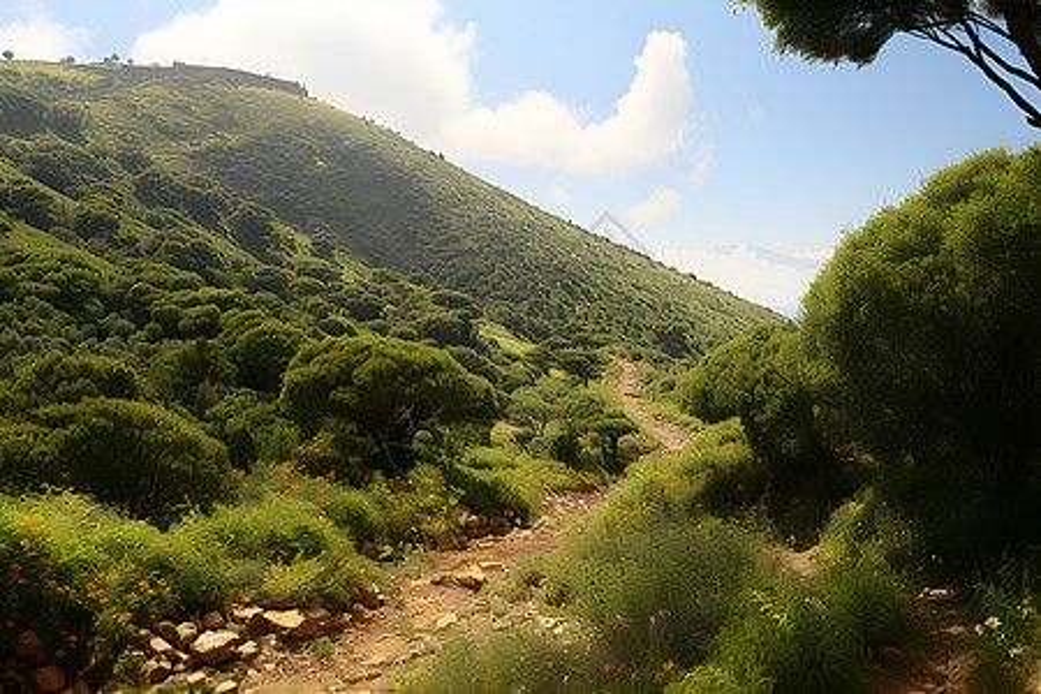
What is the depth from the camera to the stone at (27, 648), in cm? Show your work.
Edge pixels: (30, 629), (30, 663)
Actual span across the line of sight ~ 27.5 cm
Span in the image = 663 - 629 = 34 px
Focal length ~ 520 px
Distance from the camera = focal length * actual span / span in the image = 520 * 27.5 / 34 = 420.6 cm
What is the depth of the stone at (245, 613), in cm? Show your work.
Edge pixels: (231, 613), (263, 612)
Actual span across the line of sight ~ 37.0 cm
Span in the image = sqrt((263 - 231)**2 + (613 - 612)**2) = 32 px
Distance from the camera = focal length * actual span / span in the image = 520 * 37.0 / 32 = 601.2 cm
